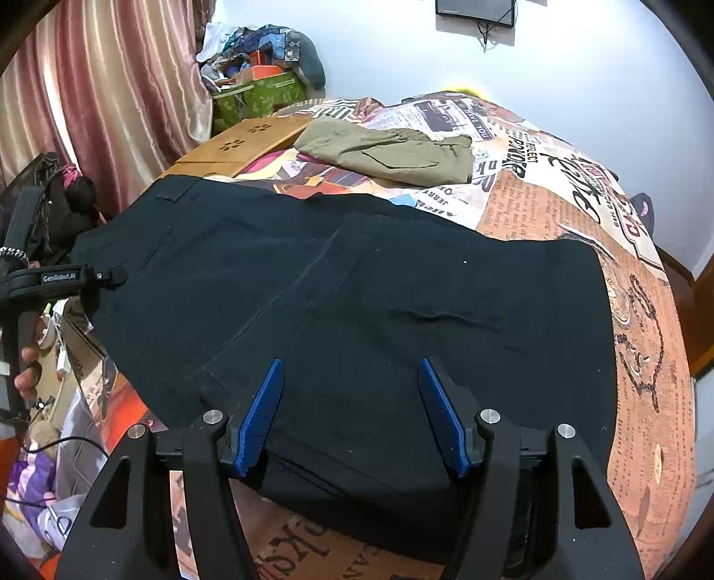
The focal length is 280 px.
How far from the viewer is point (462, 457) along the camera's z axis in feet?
0.20

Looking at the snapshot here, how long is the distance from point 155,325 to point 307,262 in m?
0.12

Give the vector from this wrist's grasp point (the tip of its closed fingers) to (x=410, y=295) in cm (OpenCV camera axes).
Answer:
(3.2, -3.7, 1.9)

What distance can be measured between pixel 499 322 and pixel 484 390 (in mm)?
39

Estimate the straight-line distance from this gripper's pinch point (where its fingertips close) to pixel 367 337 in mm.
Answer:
19

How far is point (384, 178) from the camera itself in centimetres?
37.9

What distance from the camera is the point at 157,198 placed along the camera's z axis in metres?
0.27

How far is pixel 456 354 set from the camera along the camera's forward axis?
12.2 cm

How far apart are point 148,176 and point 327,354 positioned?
167.5 cm

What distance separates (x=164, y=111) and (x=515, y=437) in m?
1.89

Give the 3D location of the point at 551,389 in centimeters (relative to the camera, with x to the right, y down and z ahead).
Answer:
(9.7, 4.5, 10.1)

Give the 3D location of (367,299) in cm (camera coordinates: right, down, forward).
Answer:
(1.0, 0.2, 15.1)

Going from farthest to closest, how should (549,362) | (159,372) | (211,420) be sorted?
(159,372) > (549,362) > (211,420)

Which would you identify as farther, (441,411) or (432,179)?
(432,179)

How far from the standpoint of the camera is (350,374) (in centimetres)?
12.4

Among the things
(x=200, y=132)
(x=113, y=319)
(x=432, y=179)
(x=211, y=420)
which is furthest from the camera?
(x=200, y=132)

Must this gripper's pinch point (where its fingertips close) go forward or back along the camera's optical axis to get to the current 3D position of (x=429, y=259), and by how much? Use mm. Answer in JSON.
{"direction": "forward", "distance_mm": 35}

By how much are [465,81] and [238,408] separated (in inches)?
65.79

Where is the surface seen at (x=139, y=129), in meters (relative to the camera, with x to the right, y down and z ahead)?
(-1.165, -0.926, 0.979)

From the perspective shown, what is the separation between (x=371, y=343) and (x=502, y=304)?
0.248ft

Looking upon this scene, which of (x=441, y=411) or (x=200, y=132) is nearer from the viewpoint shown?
(x=441, y=411)

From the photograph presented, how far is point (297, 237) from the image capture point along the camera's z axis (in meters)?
0.20

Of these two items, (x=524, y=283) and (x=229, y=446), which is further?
(x=524, y=283)

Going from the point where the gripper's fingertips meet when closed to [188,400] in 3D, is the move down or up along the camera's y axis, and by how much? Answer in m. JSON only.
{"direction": "down", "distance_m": 0.020}

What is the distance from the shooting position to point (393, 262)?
0.17 m

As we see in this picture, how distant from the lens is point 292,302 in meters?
0.16

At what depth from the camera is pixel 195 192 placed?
10.63 inches
